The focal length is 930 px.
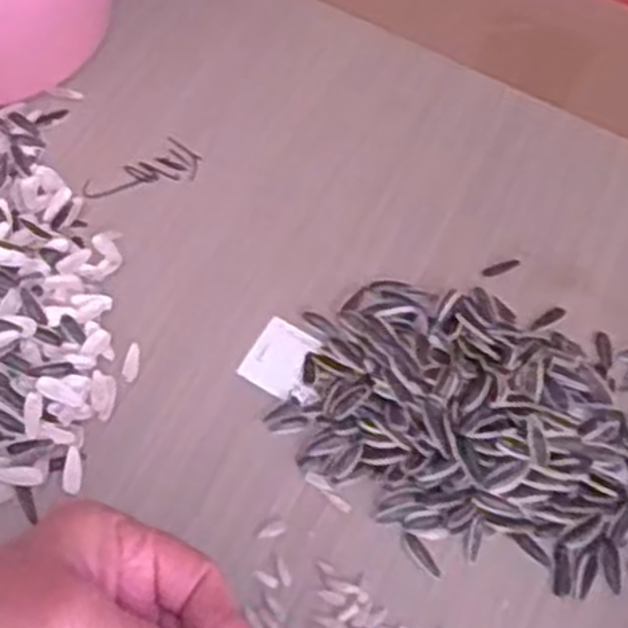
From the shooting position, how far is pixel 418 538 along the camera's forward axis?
17.46 inches

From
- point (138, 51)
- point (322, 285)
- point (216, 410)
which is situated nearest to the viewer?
point (216, 410)

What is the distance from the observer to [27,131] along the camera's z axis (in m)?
0.511

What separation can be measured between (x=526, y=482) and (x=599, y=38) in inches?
10.26

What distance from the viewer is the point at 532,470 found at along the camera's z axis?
0.461 meters

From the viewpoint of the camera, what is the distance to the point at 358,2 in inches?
23.42

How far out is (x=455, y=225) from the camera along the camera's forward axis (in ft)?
1.773

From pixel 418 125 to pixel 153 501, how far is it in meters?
0.285

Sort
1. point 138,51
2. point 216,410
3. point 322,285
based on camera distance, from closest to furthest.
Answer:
point 216,410 < point 322,285 < point 138,51

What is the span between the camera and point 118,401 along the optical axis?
447 millimetres

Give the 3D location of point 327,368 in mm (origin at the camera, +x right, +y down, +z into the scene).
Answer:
(5, 27, 476)

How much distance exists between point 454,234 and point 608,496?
0.155 metres

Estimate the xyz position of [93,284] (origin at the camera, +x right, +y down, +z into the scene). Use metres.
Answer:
(-0.114, -0.015, 0.473)

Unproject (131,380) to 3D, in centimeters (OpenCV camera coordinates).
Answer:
(-8.9, 3.3, 45.3)

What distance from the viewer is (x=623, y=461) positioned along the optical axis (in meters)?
0.478

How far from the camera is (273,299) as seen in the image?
0.495 metres

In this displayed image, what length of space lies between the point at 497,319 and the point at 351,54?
0.202 m

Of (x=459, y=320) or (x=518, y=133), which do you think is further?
(x=518, y=133)

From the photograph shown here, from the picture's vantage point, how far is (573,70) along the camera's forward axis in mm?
575

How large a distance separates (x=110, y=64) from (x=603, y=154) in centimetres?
30.1

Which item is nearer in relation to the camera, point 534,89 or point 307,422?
point 307,422

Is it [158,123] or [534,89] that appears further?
[534,89]

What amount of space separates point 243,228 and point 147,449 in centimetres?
14.0
